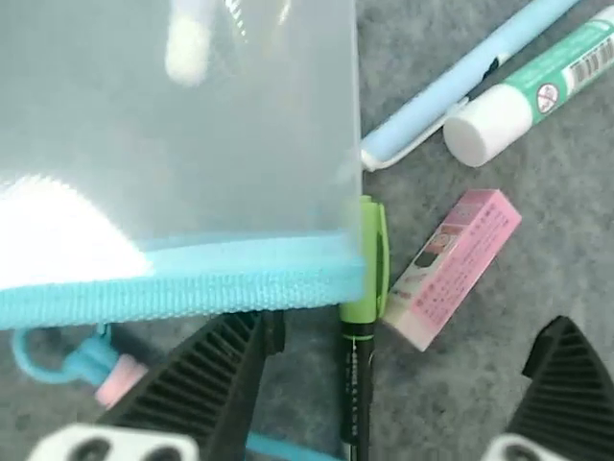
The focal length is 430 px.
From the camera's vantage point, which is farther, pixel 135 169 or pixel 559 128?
pixel 559 128

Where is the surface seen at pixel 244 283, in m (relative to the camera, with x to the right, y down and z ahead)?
(-0.017, 0.012, 0.102)

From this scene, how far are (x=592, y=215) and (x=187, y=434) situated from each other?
0.551 feet

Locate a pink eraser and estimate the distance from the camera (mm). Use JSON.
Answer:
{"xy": [451, 270], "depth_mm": 139}

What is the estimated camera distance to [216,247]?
0.125m

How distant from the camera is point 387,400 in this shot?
0.489 ft

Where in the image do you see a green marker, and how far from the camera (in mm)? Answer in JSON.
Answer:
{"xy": [364, 307], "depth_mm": 133}

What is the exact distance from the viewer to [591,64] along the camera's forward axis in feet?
0.491

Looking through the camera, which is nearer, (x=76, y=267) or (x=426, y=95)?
(x=76, y=267)

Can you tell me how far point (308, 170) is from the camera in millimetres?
135

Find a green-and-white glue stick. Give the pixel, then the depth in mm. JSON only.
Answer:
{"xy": [537, 86], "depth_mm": 140}

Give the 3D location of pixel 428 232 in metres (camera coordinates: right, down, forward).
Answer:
(0.039, 0.001, 0.151)

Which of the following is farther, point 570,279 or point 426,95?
point 570,279

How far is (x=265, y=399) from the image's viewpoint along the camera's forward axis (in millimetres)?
136

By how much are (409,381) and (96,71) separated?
13.6 centimetres

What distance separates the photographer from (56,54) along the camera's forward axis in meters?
0.112

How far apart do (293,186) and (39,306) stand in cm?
7.3

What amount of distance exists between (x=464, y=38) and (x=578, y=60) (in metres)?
0.039

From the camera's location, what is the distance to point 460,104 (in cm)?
14.2

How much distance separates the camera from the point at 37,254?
0.114 m

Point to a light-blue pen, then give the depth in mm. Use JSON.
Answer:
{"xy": [460, 81], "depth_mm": 142}
